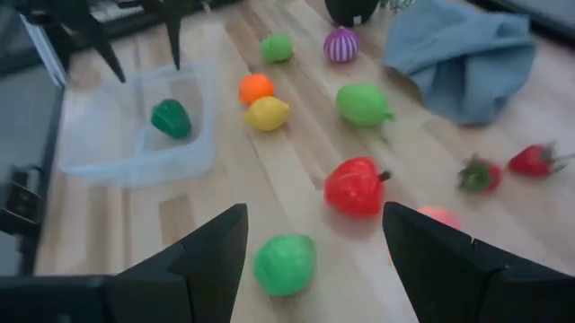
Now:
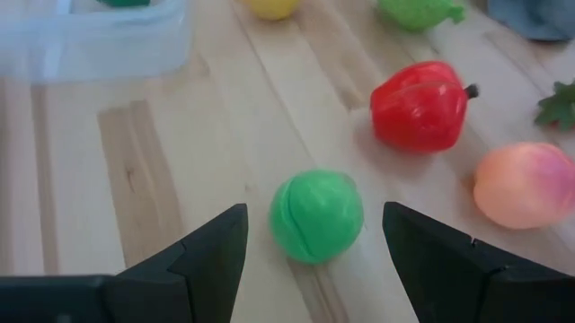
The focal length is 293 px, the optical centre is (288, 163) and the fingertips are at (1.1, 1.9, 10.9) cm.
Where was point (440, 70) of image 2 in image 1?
[363, 163]
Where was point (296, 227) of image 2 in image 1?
[266, 274]
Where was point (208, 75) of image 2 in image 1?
[226, 173]
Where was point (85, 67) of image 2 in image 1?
[152, 178]
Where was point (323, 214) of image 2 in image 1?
[283, 263]
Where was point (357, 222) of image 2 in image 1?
[307, 268]
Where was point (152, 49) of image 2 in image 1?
[190, 163]
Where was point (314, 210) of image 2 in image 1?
[277, 261]
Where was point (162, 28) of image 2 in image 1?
[196, 153]
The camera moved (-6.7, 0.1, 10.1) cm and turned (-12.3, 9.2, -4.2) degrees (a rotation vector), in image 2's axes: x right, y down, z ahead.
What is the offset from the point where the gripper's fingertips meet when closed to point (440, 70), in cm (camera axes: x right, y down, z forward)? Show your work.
Same point in image 1: (363, 163)
Lens distortion: small
Without the rotation = (363, 163) rotated by (12.3, -9.2, 4.2) degrees = (317, 104)
Shift in x = 317 − 440 = -123 px
Pixels from centre = 317 − 288 = 29 px
Depth = (focal length × move right − pixels from centre × move ahead) / shift = (293 × (-6.7) − 29 × 10.1) / (-123) = (-1963.1 − 292.9) / (-123) = -2256 / (-123) = 18.3 cm
Right of the camera = (x − centre x) × depth / focal length = (440 − 288) × 18.3 / 293 = 9.5 cm
Down from the camera = (y − centre y) × depth / focal length = (70 − 163) × 18.3 / 293 = -5.8 cm
Offset = (right, down, depth) − fingertips = (9.5, -5.8, 18.3) − (1.1, 1.9, 10.9) = (8.4, -7.7, 7.4) cm
Would closing now pinch that exact spot? no
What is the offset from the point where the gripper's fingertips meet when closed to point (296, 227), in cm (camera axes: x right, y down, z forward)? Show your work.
Same point in image 1: (266, 274)
Lens distortion: small
Without the rotation = (266, 274) rotated by (12.3, -9.2, 4.2) degrees = (214, 205)
Shift in x = 214 − 296 = -82 px
Pixels from centre = 214 − 288 = -74 px
Depth = (focal length × move right − pixels from centre × move ahead) / shift = (293 × (-6.7) − (-74) × 10.1) / (-82) = (-1963.1 − (-747.4)) / (-82) = -1215.7 / (-82) = 14.8 cm
Right of the camera = (x − centre x) × depth / focal length = (296 − 288) × 14.8 / 293 = 0.4 cm
Down from the camera = (y − centre y) × depth / focal length = (227 − 163) × 14.8 / 293 = 3.2 cm
Offset = (right, down, depth) − fingertips = (0.4, 3.2, 14.8) − (1.1, 1.9, 10.9) = (-0.7, 1.3, 3.9) cm
Would closing now pinch that exact spot? no
